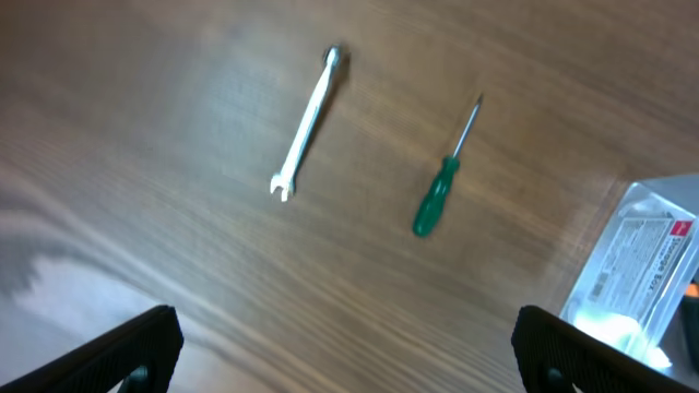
Q1. What's the camera-distance offset of the point at (x=301, y=240) beyond the point at (x=145, y=336) in centimeters? Number only.
A1. 22.8

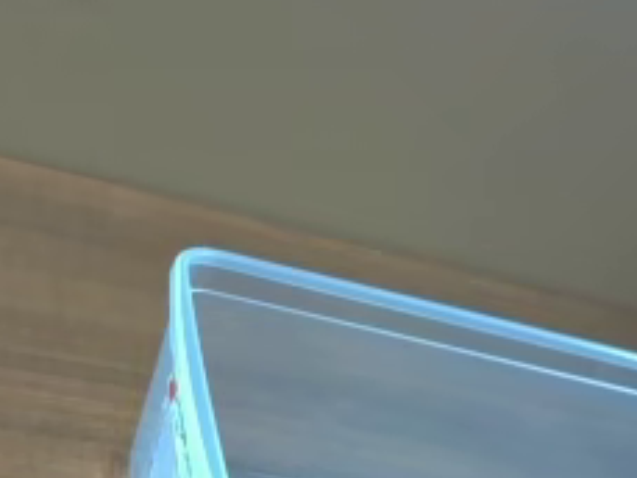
Q2. What's the camera-distance offset of the point at (x=62, y=315) beyond the point at (x=151, y=443) in centimeters? Number only.
A2. 13.6

